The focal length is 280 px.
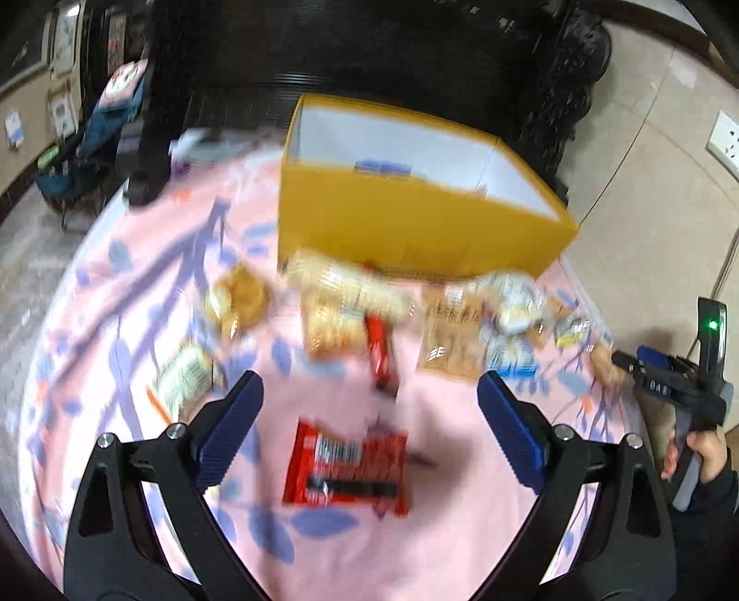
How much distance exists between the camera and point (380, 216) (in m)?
0.220

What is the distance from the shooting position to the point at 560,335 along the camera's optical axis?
0.291m

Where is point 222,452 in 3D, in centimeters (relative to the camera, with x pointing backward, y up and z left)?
(-7.0, -5.0, 4.6)

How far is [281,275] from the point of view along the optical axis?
0.266 m

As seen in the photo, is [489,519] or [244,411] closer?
[244,411]

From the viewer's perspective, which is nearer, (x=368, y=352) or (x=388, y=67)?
(x=368, y=352)

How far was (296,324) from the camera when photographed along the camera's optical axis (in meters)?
0.238

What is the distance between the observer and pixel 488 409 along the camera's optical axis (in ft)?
0.329

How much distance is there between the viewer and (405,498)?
0.531ft

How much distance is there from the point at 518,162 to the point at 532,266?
168 millimetres

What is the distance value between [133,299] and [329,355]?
19.9cm

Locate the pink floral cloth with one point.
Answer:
(453, 532)

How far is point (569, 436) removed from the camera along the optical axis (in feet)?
0.200

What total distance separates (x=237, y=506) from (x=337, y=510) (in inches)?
2.72

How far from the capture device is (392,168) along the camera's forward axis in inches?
14.55

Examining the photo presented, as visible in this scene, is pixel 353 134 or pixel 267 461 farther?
pixel 353 134

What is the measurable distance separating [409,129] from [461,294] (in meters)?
0.259

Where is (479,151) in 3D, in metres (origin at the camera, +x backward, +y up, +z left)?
(-0.398, 0.234, -0.182)
